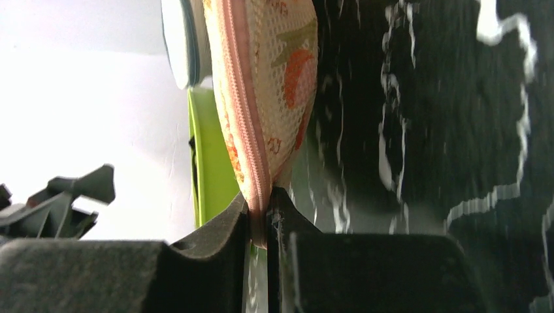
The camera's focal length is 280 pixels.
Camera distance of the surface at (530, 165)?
Roughly 3.2 inches.

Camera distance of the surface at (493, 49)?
Roughly 3.5 inches.

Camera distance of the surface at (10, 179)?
Roughly 28.8 inches.

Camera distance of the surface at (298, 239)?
Roughly 1.6 inches.

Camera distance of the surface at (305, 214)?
Roughly 9.4 inches.

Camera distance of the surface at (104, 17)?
Roughly 25.7 inches.

